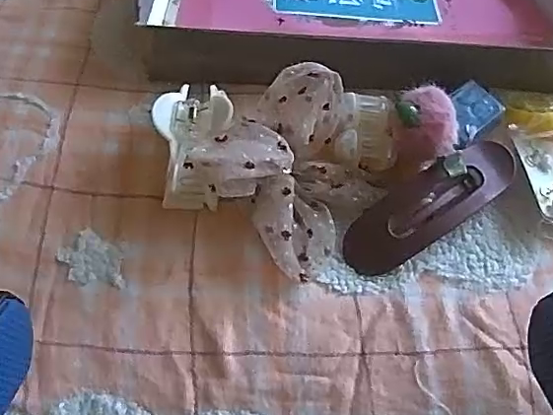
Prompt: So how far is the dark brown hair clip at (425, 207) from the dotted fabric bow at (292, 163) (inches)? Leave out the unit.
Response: 2.8

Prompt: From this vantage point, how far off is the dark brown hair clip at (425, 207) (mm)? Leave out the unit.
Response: 296

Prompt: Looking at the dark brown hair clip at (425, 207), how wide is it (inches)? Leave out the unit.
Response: 1.4

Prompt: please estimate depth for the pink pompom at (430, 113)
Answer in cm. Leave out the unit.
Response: 29.9

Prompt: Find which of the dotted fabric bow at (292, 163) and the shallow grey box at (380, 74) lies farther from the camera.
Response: shallow grey box

